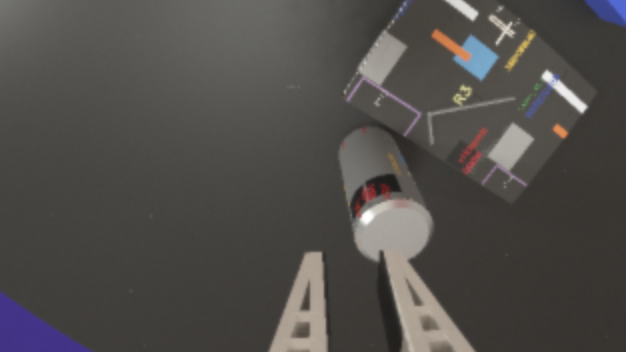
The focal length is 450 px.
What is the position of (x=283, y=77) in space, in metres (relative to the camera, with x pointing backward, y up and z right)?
(-0.376, 0.084, -0.026)

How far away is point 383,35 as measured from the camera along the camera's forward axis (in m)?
0.360

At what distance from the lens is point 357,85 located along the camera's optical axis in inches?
14.50

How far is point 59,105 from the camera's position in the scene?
379mm

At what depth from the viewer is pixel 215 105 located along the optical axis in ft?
1.265

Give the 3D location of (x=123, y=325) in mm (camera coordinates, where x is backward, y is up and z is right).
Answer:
(-511, -188, -236)

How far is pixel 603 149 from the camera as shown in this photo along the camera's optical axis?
420 mm

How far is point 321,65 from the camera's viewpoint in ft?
1.221

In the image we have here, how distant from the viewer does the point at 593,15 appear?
0.353m

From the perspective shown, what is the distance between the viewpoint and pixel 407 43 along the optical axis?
0.352m
